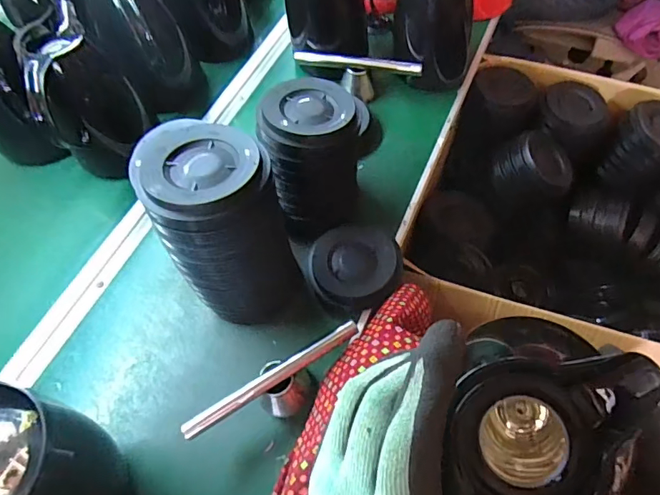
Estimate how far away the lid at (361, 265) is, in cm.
62.5
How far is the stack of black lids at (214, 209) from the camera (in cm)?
53.5
